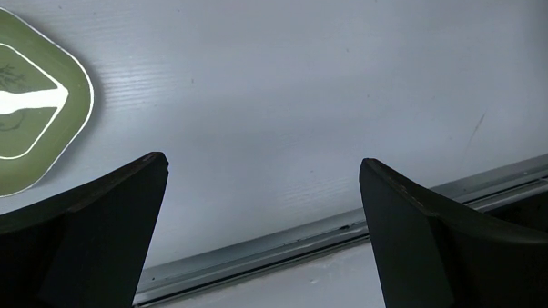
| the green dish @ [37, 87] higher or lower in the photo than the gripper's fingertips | higher |
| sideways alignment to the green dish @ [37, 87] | left by 21.4 centimetres |
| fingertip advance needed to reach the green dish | 14.7 centimetres |
